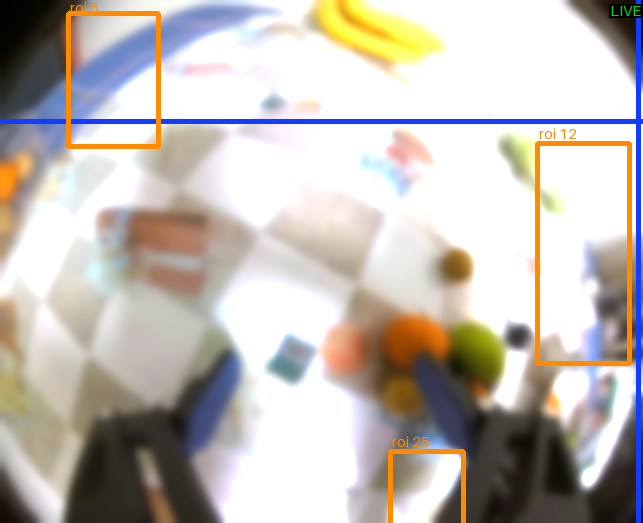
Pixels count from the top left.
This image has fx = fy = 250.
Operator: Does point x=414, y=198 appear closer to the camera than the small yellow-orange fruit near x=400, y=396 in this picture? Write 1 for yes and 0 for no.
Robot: 0
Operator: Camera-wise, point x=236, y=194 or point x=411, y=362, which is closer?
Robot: Point x=411, y=362
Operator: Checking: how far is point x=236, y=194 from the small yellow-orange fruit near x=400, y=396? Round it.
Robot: 6 inches
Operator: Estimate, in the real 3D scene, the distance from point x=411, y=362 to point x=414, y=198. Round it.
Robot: 5 inches
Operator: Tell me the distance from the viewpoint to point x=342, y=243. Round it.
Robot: 6 inches
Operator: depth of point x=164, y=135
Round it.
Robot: 5 inches
